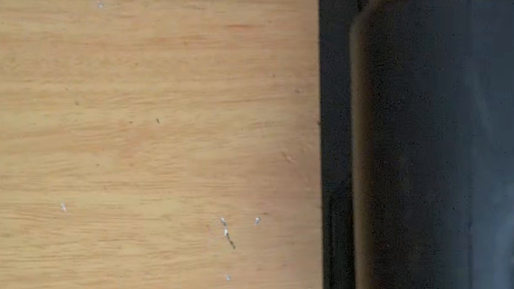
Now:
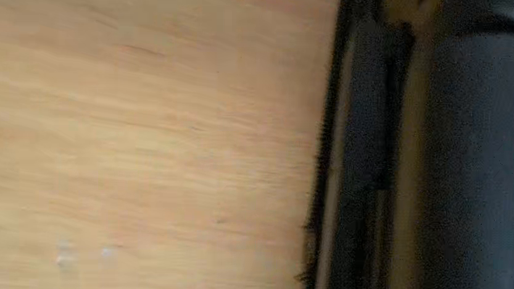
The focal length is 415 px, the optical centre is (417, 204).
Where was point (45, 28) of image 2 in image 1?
[159, 25]
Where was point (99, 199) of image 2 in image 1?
[240, 173]
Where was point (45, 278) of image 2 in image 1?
[217, 248]
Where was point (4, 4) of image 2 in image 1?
[122, 12]
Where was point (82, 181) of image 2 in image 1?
[223, 161]
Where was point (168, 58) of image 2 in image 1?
[265, 25]
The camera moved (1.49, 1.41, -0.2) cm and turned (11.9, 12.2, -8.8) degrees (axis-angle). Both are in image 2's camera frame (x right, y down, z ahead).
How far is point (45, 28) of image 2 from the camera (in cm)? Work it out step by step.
Same point in image 1: (159, 25)
Lens distortion: small, but non-square pixels can throw off triangulation
Depth by eye ≈ 21.4 cm
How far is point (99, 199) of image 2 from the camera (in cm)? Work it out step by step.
Same point in image 1: (240, 173)
Lens distortion: small
Without the rotation = (240, 173) rotated by (-11.9, -12.2, 8.8) degrees = (125, 223)
Shift in x = 125 - 99 = 26 px
Pixels from centre = 125 - 417 = -292 px
Depth = (focal length · move right - pixels from centre · move ahead) / shift = (415 · 1.49 - (-292) · (-0.2)) / 26 = (618.35 - 58.4) / 26 = 559.95 / 26 = 21.5 cm
